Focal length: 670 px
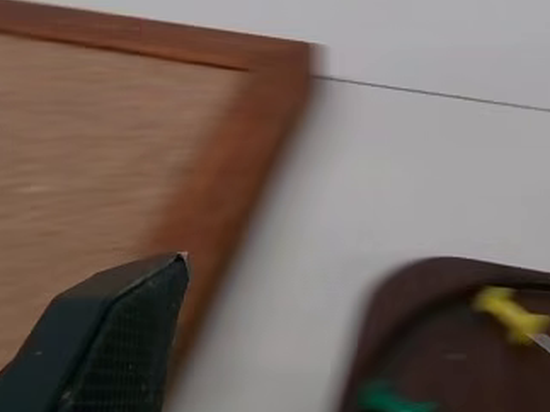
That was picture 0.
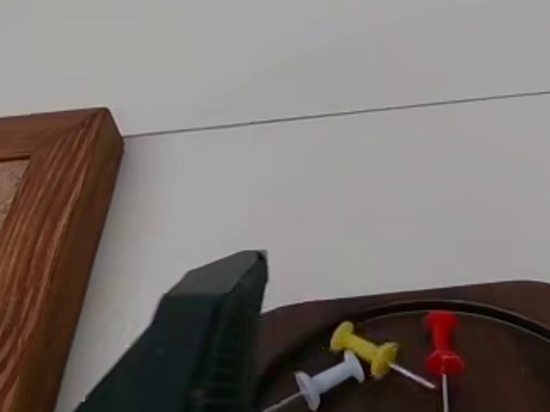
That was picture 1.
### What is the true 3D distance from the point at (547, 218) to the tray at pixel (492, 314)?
The distance is about 4.3 centimetres.

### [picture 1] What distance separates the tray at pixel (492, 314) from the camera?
14.4 centimetres or so.

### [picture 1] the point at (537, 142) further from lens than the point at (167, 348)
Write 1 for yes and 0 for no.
1

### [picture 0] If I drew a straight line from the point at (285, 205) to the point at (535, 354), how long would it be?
Estimated: 7.7 centimetres.

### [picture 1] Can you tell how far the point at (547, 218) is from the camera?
17.2 centimetres from the camera.

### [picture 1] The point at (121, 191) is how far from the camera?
It's 19.9 centimetres away.

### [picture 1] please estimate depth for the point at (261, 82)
About 22.9 centimetres from the camera.

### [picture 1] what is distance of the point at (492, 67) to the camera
It's about 22.0 centimetres away.

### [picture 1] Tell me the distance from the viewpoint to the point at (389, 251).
Estimated at 17.3 centimetres.

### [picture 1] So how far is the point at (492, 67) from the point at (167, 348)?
About 18.2 centimetres.

